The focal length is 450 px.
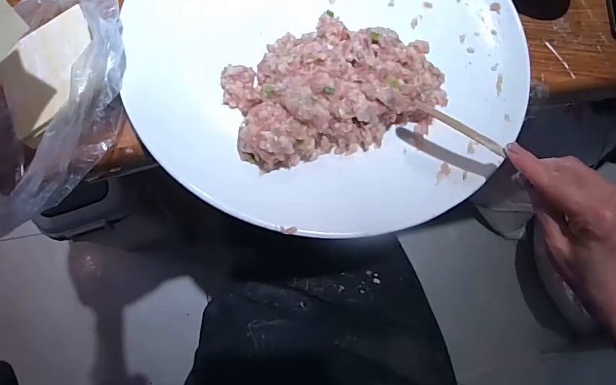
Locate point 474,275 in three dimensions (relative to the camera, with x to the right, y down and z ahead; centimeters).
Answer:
(42.1, 21.0, 106.8)

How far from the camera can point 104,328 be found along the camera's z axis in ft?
3.226

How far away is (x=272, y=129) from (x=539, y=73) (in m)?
0.273

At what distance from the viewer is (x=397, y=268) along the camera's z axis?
18.31 inches

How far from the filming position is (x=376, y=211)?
31.3 centimetres

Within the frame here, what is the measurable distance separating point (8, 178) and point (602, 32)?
620mm

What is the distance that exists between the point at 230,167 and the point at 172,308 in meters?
0.762

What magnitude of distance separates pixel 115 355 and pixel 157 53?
88.4 cm

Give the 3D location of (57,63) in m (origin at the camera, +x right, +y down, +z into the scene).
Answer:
(-0.206, -0.106, 0.318)

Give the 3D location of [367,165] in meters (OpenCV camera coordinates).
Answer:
(0.045, -0.020, 0.333)

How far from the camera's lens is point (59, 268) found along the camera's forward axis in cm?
99.8

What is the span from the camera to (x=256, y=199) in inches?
12.36

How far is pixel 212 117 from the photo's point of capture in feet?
1.098

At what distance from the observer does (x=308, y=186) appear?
323mm

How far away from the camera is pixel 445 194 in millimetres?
320

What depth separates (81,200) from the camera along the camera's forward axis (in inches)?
24.89
